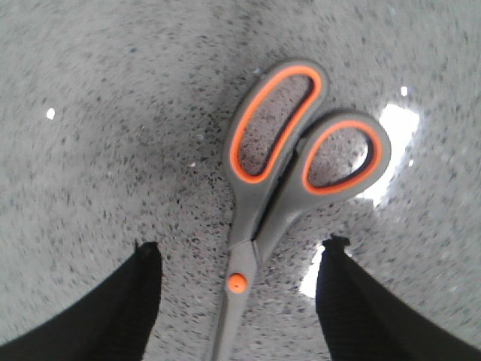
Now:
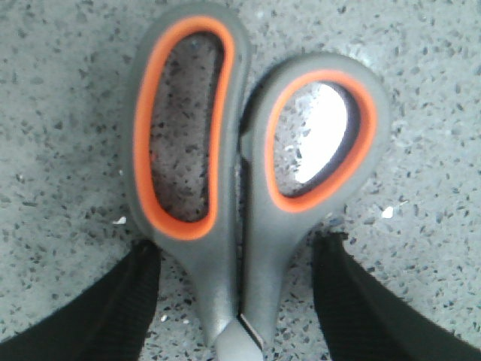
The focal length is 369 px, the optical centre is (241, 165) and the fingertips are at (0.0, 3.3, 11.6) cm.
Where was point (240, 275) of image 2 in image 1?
[261, 216]
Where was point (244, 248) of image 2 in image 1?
[272, 200]
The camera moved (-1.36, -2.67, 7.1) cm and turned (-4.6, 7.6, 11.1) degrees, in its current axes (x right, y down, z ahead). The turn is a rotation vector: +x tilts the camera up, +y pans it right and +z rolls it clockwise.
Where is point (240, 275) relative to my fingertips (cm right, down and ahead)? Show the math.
In image 1: (261, 216)
Lens distortion: small
With the camera's turn undone = (261, 216) rotated by (4.6, -7.6, -11.1) degrees = (219, 186)
Disparity in y = 186 − 275 = -89 px
Pixels from centre = 186 − 165 = 21 px
Depth = (focal length × move down − pixels from centre × move ahead) ÷ disparity = (369 × (-2.67) − 21 × 7.1) ÷ (-89) = (-985.23 − 149.1) ÷ (-89) = -1134.33 ÷ (-89) = 12.7 cm
Right of the camera = (x − centre x) × depth ÷ focal length = (240 − 241) × 12.7 ÷ 369 = 0.0 cm
Down from the camera = (y − centre y) × depth ÷ focal length = (275 − 165) × 12.7 ÷ 369 = 3.8 cm
From the fingertips = (right, down, depth) − fingertips = (0.0, 3.8, 12.7) − (0.0, 3.3, 11.6) = (0.0, 0.5, 1.1) cm
Between the fingers? maybe
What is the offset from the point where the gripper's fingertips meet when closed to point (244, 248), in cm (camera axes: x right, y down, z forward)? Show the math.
In image 1: (272, 200)
Lens distortion: small
With the camera's turn undone = (272, 200) rotated by (4.6, -7.6, -11.1) degrees = (226, 168)
Disparity in y = 168 − 248 = -80 px
Pixels from centre = 168 − 165 = 3 px
Depth = (focal length × move down − pixels from centre × move ahead) ÷ disparity = (369 × (-2.67) − 3 × 7.1) ÷ (-80) = (-985.23 − 21.3) ÷ (-80) = -1006.53 ÷ (-80) = 12.6 cm
Right of the camera = (x − centre x) × depth ÷ focal length = (244 − 241) × 12.6 ÷ 369 = 0.1 cm
Down from the camera = (y − centre y) × depth ÷ focal length = (248 − 165) × 12.6 ÷ 369 = 2.8 cm
From the fingertips = (right, down, depth) − fingertips = (0.1, 2.8, 12.6) − (0.0, 3.3, 11.6) = (0.1, -0.5, 1.0) cm
Between the fingers? maybe
